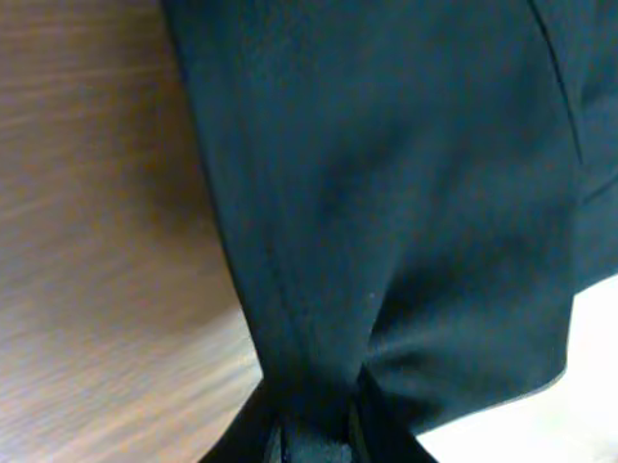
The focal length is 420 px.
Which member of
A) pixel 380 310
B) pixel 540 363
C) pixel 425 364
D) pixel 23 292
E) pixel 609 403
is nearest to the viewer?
pixel 23 292

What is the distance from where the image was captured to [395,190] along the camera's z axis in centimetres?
13.7

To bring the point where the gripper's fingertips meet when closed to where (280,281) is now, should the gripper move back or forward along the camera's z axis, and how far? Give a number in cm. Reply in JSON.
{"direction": "forward", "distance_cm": 1.8}

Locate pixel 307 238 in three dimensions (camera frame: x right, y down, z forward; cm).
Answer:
(0.0, 0.2, 12.0)

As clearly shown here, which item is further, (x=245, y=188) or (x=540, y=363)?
(x=540, y=363)

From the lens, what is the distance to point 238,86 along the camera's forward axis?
0.103m

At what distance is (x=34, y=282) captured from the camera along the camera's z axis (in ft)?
0.299

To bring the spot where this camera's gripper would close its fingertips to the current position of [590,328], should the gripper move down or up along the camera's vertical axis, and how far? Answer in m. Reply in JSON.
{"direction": "down", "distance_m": 0.023}

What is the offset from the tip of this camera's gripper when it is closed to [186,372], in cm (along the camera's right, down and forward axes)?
(-3.6, 0.5, 2.0)

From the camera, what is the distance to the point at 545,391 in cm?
22.9

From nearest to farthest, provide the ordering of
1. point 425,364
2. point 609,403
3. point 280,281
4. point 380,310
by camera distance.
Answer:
point 280,281, point 380,310, point 425,364, point 609,403

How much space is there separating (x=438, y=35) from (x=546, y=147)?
0.250 feet

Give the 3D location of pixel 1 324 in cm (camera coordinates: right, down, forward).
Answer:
(-6.5, 2.0, 9.0)

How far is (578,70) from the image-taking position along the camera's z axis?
0.170m

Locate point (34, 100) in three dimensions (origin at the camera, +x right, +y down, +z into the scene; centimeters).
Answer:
(-5.4, -2.6, 8.3)

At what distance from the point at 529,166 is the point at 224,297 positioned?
135mm

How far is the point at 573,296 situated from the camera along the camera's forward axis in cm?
20.9

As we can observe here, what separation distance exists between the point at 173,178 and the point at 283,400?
0.057m

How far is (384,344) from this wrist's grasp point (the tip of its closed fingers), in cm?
5.7

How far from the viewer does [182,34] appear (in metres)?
0.093

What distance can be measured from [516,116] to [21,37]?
0.158 m

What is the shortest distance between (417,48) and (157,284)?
4.06 inches

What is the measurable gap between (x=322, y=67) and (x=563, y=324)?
0.614ft

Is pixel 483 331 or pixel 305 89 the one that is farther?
pixel 483 331

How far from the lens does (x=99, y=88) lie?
0.288ft

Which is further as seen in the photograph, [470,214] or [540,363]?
[540,363]

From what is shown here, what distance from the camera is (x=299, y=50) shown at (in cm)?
10.9
